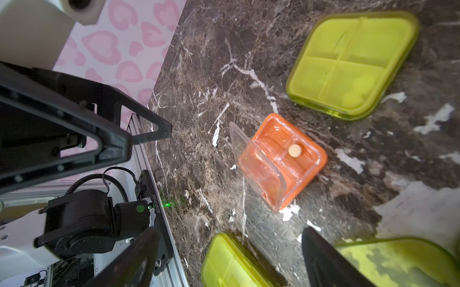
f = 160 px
(1) I need to point straight at the lime-lidded pillbox at x=357, y=48. How much left/right, how much up/down? Tell me briefly.
Solution: The offset is 9.2 centimeters right and 9.4 centimeters up.
(2) Robot, how far forward along the approach axis is the lime-lidded pillbox at x=357, y=48 from your fingertips? Tell me briefly.
Solution: Approximately 7.1 centimeters.
